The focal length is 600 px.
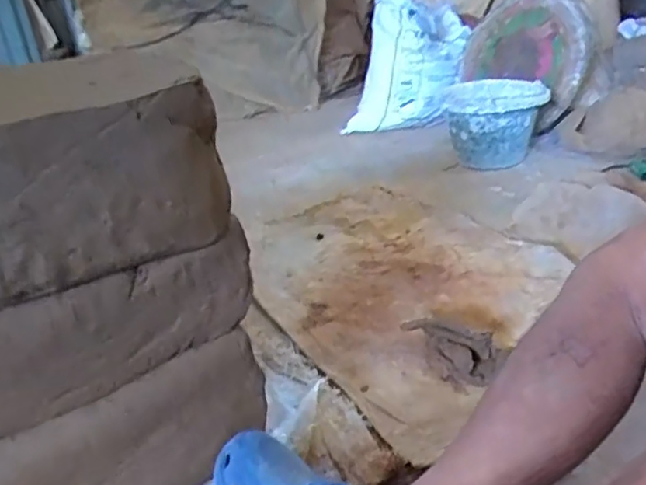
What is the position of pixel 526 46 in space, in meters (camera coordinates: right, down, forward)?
(0.516, -0.497, 1.518)

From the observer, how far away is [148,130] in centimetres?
47.1

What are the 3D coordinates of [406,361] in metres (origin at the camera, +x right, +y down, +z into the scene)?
(0.114, 0.162, 0.815)

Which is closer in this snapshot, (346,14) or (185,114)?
(185,114)

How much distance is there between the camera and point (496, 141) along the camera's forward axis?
131.1 cm

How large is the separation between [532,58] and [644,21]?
29.2 centimetres

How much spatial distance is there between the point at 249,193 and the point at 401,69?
1.809 ft

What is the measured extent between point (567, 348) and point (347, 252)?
1.978ft

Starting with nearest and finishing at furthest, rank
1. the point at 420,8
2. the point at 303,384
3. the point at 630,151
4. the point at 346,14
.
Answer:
the point at 303,384
the point at 630,151
the point at 420,8
the point at 346,14

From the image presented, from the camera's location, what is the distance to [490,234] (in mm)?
1069

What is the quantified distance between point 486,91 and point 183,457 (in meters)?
1.110

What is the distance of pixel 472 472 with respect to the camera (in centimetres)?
47.7

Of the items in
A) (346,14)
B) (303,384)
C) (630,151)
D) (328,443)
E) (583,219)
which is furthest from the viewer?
(346,14)

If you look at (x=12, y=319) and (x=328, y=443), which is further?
(x=328, y=443)

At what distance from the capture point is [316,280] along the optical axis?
1.035 m

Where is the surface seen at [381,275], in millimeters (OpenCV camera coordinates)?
(100, 56, 1023)

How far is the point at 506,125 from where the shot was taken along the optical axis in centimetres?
128.9

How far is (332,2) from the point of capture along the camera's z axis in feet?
7.242

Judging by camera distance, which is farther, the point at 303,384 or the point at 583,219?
the point at 583,219

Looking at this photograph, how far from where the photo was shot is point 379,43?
61.23 inches

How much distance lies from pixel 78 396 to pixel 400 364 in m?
0.425

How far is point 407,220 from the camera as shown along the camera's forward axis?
1.166m

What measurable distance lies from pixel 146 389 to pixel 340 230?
657 millimetres
